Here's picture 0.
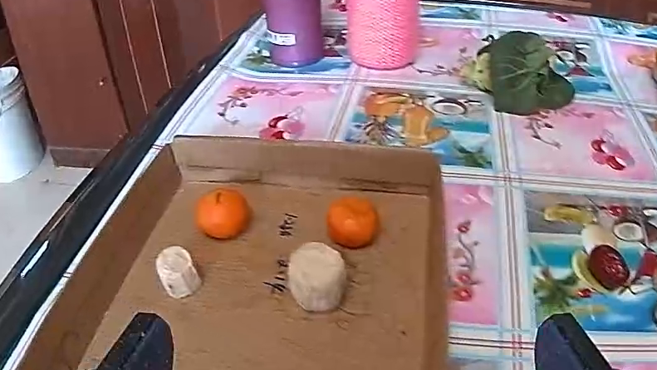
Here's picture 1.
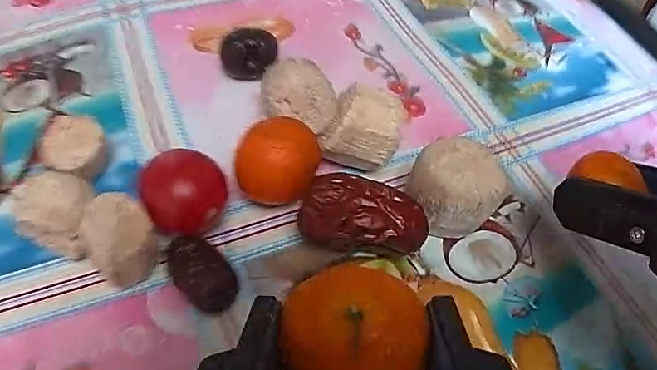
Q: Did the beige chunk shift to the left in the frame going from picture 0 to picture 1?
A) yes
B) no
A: B) no
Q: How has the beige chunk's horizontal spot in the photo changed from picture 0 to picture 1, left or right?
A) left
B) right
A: B) right
